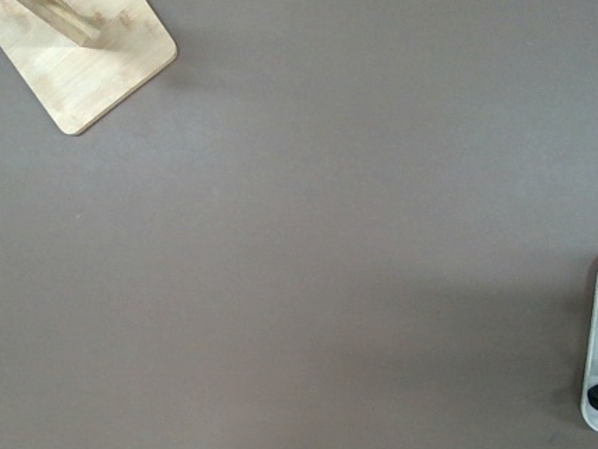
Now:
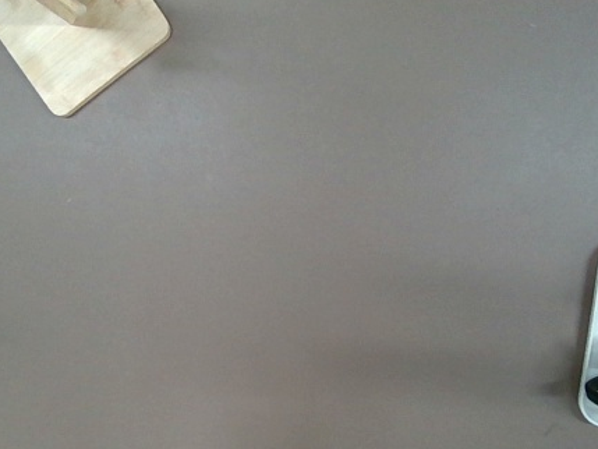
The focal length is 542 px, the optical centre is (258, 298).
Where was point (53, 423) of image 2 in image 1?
[63, 436]
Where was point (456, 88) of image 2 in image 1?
[456, 104]
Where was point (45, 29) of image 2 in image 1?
[55, 51]
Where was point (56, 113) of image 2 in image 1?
[65, 132]
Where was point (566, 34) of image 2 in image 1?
[561, 51]
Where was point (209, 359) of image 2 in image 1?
[217, 371]
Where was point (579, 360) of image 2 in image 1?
[580, 367]
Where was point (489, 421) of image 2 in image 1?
[494, 429]
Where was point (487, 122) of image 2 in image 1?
[486, 136]
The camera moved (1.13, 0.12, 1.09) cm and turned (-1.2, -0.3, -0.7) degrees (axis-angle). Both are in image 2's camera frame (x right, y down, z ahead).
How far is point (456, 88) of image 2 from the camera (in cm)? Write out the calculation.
Match in image 1: (456, 104)
Lens distortion: small
Without the rotation = (456, 104) rotated by (1.2, 0.3, 0.7) degrees = (463, 93)
Disparity in x = 463 - 456 = 7 px, too small to triangulate
Depth by eye ≈ 57.1 cm
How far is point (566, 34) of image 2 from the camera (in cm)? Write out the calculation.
Match in image 1: (561, 51)
Lens distortion: small
Without the rotation = (561, 51) rotated by (1.2, 0.3, 0.7) degrees = (571, 40)
Disparity in y = 40 - 34 = 6 px, too small to triangulate
Depth by eye ≈ 55.4 cm
